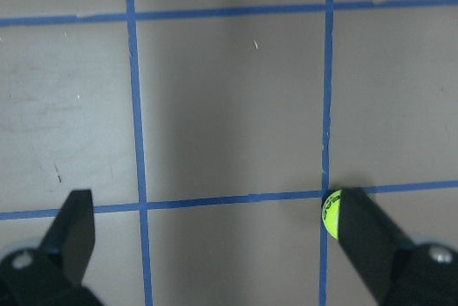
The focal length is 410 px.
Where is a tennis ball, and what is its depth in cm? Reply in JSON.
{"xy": [331, 208], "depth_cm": 50.4}
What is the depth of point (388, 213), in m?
0.550
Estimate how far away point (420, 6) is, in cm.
50.2
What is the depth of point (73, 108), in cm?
49.7
